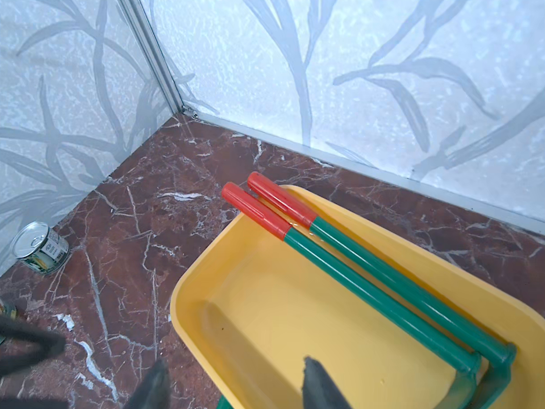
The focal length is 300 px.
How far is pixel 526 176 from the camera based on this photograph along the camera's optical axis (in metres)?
0.44

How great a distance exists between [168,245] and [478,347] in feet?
1.44

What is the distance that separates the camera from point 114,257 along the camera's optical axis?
521mm

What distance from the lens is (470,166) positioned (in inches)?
18.51

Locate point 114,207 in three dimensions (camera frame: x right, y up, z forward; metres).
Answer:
(-0.336, -0.005, 0.596)

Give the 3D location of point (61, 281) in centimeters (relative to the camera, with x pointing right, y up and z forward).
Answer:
(-38.7, -13.2, 50.7)

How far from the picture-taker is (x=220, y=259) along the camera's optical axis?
431mm

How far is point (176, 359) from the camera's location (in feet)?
1.32

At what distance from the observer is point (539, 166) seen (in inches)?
16.59

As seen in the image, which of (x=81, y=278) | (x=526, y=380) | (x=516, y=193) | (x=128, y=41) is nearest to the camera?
(x=526, y=380)

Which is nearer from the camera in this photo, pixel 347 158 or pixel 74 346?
pixel 74 346

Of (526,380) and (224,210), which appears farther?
(224,210)

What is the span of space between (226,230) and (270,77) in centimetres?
29.6

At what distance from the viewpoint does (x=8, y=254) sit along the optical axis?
0.56 metres

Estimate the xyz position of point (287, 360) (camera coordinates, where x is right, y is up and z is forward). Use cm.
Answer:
(1.6, -18.0, 38.1)

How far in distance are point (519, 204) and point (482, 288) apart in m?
0.20

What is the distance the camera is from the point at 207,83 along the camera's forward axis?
2.223ft

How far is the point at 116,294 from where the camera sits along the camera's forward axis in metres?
0.47

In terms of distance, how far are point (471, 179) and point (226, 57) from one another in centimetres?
46.1

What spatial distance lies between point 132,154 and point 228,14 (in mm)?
373

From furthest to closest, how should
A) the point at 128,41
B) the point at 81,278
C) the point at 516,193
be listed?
the point at 128,41 > the point at 81,278 > the point at 516,193

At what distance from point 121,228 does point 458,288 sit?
1.761 feet

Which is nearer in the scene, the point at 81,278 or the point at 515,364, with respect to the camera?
the point at 515,364
